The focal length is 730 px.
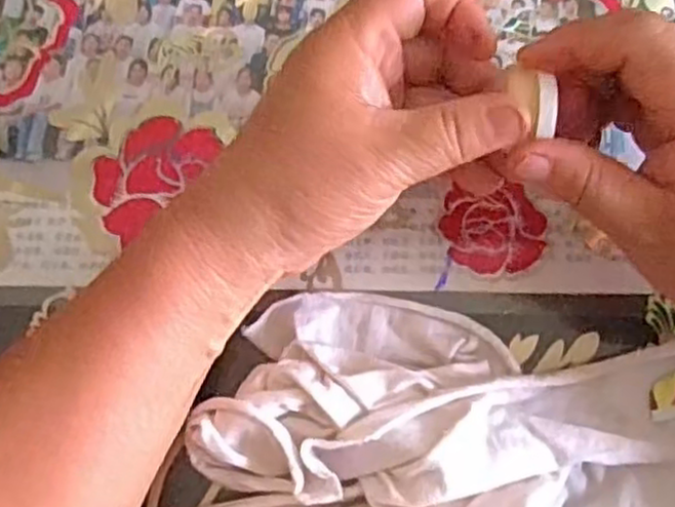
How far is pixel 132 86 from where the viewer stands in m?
0.32

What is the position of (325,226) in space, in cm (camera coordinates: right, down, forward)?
(-0.3, -0.9, 23.4)

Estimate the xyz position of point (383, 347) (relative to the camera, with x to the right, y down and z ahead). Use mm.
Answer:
(19, 36, 293)

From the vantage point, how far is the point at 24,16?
327 millimetres

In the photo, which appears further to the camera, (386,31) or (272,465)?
(272,465)

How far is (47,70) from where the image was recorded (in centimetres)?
32.3

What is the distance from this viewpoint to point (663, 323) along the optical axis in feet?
0.95

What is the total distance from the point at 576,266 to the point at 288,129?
0.460 feet

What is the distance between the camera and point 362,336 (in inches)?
11.60

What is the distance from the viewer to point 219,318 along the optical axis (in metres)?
0.24

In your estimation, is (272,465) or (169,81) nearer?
(272,465)

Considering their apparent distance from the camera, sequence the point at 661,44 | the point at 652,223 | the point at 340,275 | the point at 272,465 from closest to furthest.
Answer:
the point at 661,44 < the point at 652,223 < the point at 272,465 < the point at 340,275

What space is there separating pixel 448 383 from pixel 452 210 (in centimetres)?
7.3

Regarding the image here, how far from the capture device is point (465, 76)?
0.849 ft

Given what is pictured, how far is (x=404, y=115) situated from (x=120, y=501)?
0.15 metres

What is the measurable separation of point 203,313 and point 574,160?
0.13m

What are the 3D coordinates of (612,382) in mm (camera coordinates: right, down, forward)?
(106, 49, 281)

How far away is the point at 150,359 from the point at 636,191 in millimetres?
161

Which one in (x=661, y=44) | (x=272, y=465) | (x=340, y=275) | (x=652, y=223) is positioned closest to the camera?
(x=661, y=44)

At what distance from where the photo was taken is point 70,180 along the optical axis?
1.025 feet

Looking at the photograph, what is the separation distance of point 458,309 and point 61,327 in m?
0.15

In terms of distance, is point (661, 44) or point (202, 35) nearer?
point (661, 44)

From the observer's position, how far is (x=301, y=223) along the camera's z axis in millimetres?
231
